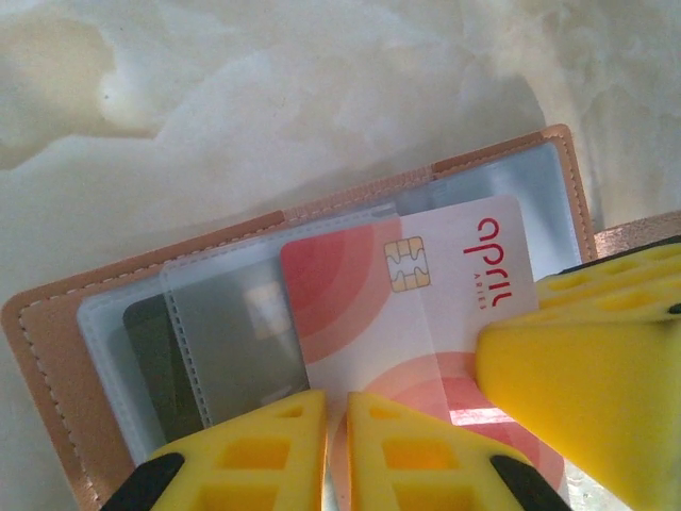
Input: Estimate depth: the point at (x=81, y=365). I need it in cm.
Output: 8.3 centimeters
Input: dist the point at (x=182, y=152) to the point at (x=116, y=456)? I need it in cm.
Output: 6.5 centimeters
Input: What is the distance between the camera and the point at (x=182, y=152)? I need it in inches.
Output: 3.6 inches
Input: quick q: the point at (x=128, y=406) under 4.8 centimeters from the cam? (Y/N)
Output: N
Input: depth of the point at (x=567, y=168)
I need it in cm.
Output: 14.2 centimeters
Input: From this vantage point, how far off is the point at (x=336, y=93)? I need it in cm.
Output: 10.7 centimeters
